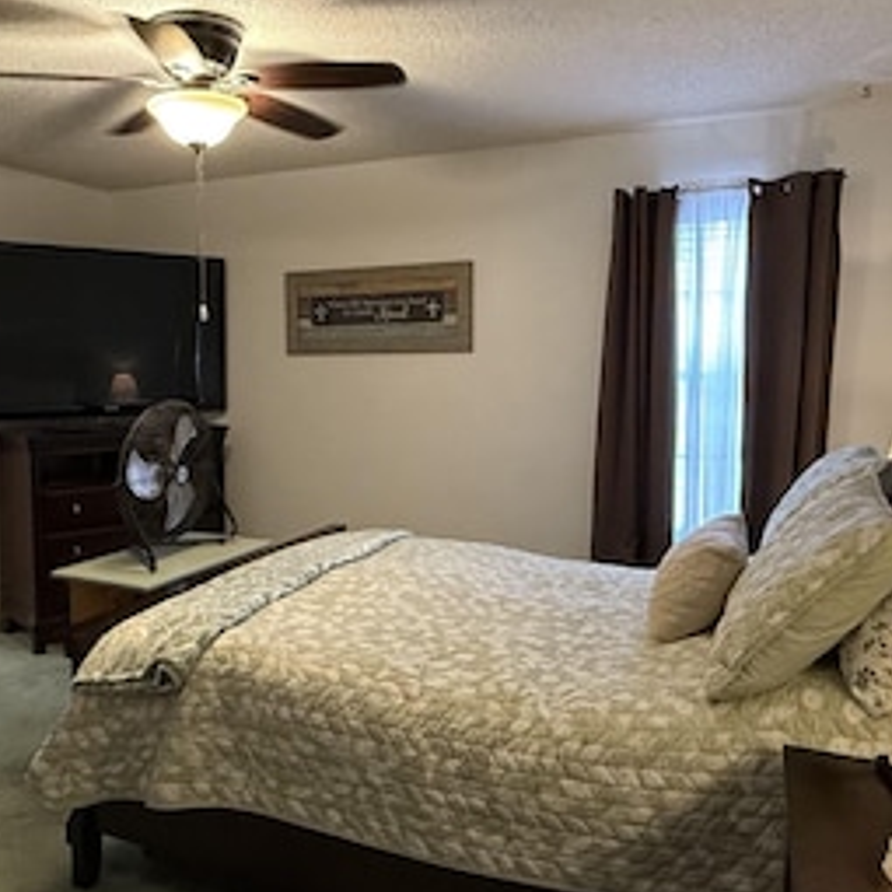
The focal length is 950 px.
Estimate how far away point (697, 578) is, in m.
2.28
